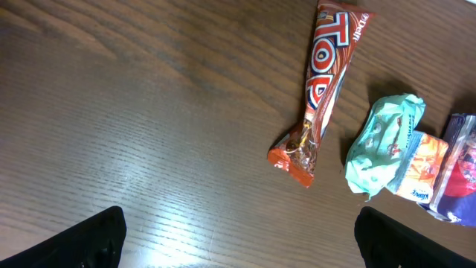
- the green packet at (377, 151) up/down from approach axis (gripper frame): down 4.9 cm
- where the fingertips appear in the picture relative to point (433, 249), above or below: above
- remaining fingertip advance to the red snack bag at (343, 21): 16.1 cm
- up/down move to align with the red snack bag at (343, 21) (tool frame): up 6.9 cm
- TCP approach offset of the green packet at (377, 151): 13.8 cm
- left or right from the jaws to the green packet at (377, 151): right
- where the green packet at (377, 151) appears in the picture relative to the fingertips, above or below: above
